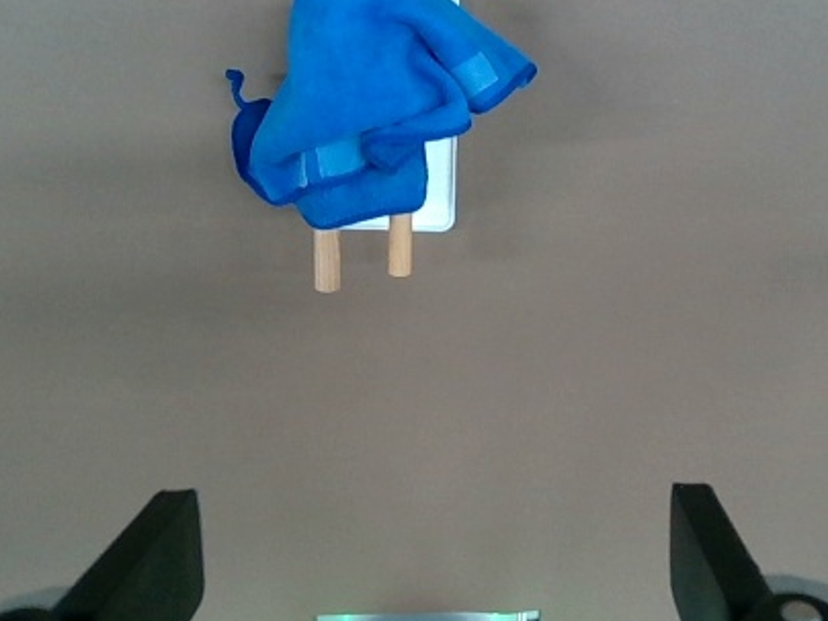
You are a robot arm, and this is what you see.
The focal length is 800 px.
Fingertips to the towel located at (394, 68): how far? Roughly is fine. 29 cm
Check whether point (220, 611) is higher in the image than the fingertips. no
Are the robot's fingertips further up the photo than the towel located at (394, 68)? no
